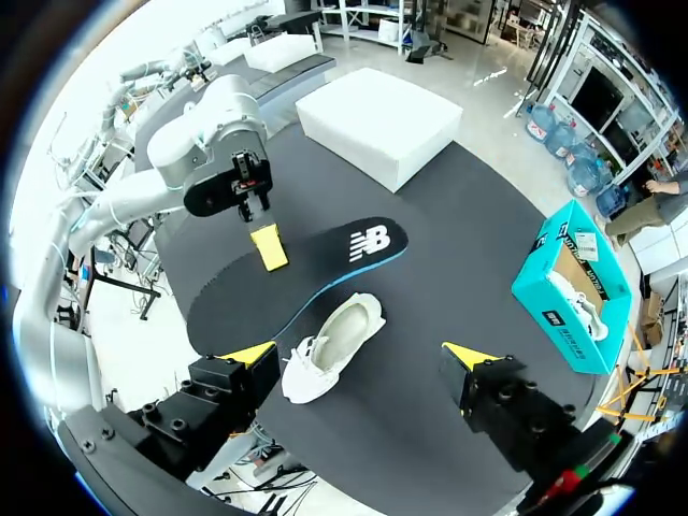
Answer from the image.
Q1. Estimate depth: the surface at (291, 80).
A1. Looks like 31.9 inches.

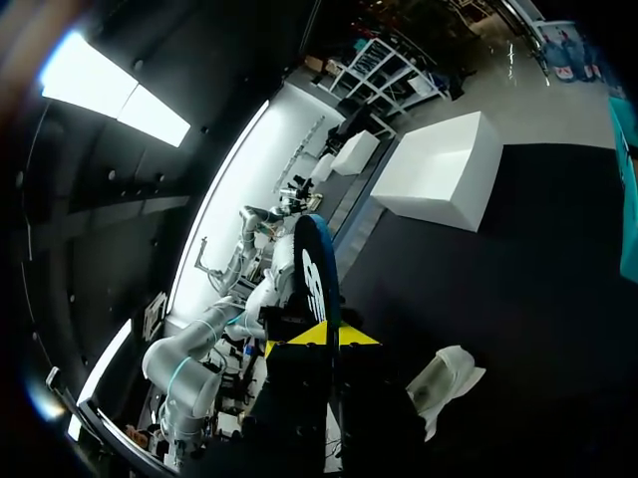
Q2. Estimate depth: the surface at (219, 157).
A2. Looks like 150.8 inches.

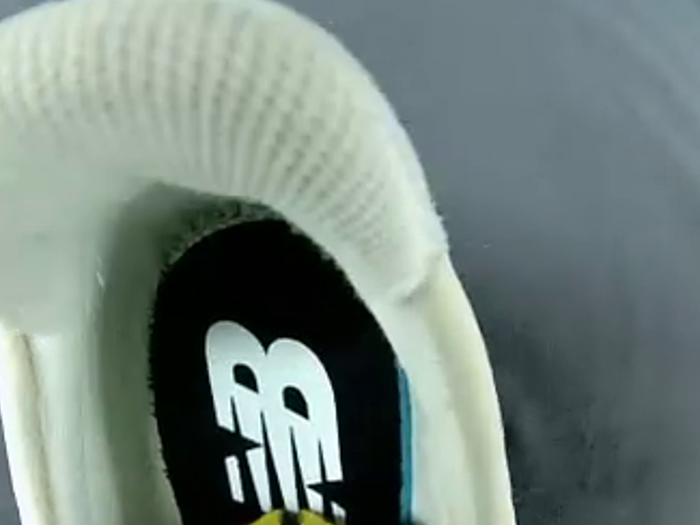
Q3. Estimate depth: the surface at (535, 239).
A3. Looks like 5.9 inches.

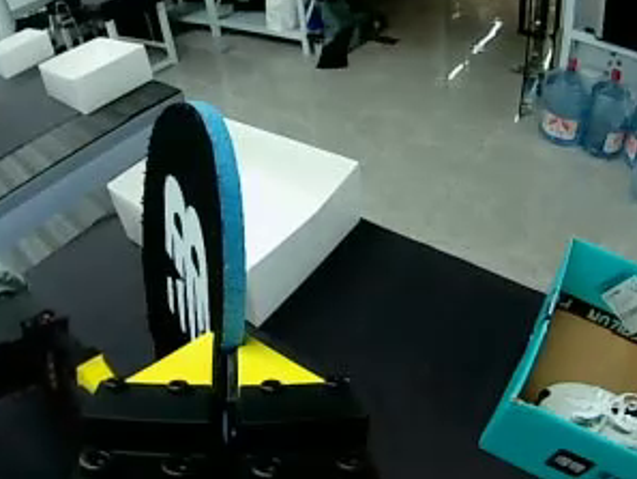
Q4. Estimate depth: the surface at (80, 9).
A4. Looks like 112.7 inches.

